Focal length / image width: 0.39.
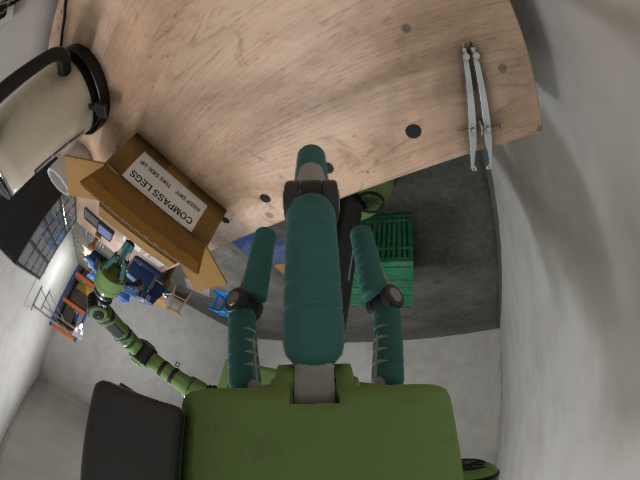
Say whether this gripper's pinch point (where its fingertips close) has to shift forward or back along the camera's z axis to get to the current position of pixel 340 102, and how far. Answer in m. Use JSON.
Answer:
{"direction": "forward", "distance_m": 0.102}

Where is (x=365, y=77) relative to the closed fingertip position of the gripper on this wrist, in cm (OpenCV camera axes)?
(4.9, -15.3, 7.4)

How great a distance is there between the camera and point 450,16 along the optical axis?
0.133 meters

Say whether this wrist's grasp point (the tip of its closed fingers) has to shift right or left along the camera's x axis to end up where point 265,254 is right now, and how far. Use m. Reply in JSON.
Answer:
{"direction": "left", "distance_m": 0.026}

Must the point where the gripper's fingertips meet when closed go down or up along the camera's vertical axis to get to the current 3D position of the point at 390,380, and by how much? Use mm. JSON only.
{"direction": "down", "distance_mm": 64}

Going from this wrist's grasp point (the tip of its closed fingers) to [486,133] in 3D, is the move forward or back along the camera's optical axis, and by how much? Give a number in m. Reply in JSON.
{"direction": "forward", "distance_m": 0.073}

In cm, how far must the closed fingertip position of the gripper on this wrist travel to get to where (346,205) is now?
93.5

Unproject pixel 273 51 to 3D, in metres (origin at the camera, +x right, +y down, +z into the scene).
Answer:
(-0.048, -0.193, 0.197)

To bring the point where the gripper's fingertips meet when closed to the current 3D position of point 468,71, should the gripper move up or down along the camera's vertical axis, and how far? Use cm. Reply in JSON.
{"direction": "up", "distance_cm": 15.1}

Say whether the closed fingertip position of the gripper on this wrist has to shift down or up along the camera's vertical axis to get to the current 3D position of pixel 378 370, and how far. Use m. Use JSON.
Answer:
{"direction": "down", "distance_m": 0.062}

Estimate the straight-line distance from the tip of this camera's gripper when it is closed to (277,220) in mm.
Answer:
293

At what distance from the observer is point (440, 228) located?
146.6 centimetres

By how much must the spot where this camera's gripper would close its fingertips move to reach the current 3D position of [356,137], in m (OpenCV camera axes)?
(0.046, -0.109, 0.134)

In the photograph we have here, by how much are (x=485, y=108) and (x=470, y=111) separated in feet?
0.058

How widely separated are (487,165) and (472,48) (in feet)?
0.445

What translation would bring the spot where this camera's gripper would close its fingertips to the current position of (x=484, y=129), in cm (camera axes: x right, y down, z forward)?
(17.9, -10.8, 7.0)

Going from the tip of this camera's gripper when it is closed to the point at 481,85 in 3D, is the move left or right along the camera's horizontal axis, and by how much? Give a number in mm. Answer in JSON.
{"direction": "right", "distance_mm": 161}

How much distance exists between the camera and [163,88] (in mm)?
238

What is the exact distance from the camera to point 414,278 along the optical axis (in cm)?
199.1

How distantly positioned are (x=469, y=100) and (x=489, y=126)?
3.8 cm
